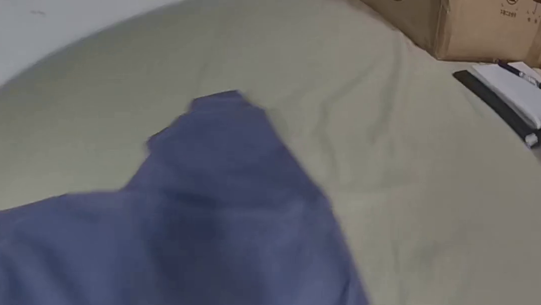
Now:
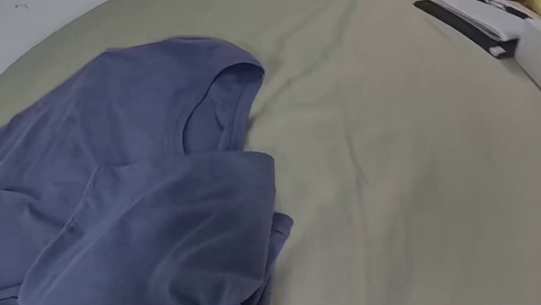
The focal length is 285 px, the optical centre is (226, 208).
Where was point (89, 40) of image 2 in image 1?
[109, 65]
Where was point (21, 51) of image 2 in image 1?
[33, 60]
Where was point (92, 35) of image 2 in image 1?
[111, 60]
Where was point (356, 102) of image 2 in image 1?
[401, 198]
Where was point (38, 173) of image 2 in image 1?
[50, 224]
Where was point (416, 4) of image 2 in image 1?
[455, 75]
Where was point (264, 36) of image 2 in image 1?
[305, 100]
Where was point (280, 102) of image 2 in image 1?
[325, 190]
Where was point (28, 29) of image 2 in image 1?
[43, 39]
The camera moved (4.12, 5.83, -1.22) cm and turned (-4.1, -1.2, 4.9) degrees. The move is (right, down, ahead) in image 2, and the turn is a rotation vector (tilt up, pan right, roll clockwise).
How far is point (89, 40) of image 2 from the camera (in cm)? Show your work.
In image 1: (109, 65)
Lens distortion: too large to triangulate
Depth by eye ≈ 52.8 cm
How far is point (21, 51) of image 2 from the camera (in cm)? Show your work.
In image 1: (33, 60)
Lens distortion: too large to triangulate
Depth by eye ≈ 79.1 cm
